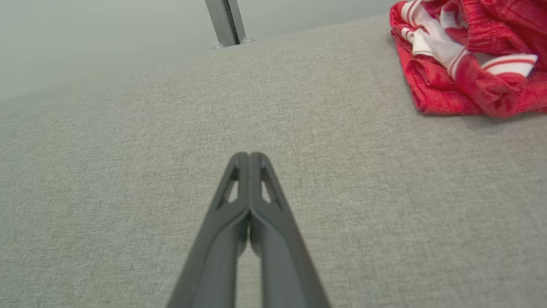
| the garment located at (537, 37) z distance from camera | 205 millimetres |
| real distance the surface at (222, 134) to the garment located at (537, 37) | 229 millimetres |
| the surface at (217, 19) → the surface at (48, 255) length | 581 millimetres |
